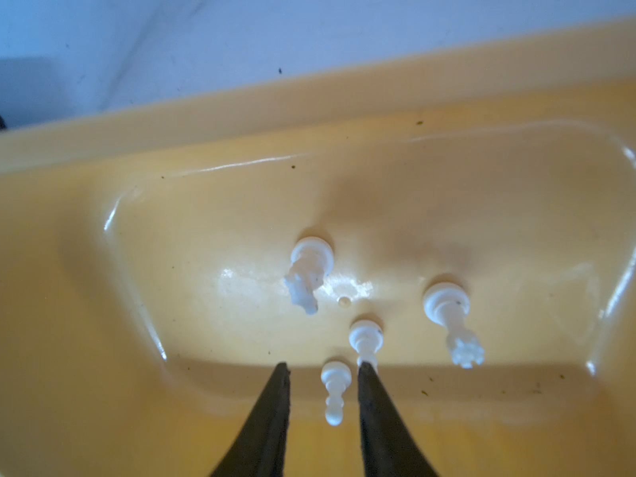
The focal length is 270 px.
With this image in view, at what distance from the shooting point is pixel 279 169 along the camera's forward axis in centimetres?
10.5

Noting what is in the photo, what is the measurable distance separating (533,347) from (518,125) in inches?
3.83

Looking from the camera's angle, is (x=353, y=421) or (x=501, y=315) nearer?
(x=501, y=315)

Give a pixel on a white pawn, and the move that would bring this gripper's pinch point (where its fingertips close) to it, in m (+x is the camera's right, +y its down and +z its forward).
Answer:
(335, 390), offset (0.009, 0.024, 0.039)

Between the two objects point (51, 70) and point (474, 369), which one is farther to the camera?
point (474, 369)

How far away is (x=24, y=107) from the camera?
10.4 cm

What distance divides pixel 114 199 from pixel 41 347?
6.2 cm

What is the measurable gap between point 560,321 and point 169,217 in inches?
7.06

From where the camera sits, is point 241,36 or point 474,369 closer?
point 241,36

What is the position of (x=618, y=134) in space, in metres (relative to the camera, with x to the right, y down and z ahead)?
(0.100, -0.032, 0.085)

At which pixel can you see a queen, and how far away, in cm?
(449, 317), 10.6 cm

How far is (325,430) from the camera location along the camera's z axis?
0.15 meters

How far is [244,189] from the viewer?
0.362 feet

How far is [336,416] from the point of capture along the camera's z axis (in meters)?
0.13

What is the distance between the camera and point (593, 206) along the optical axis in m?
0.10

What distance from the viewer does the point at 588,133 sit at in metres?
0.09

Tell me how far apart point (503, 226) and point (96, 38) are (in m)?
0.16

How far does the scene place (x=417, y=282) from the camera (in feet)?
0.39

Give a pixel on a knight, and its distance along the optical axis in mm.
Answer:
[307,268], 105 mm

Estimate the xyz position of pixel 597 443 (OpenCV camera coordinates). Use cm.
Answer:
(12.5, 8.5, 12.1)
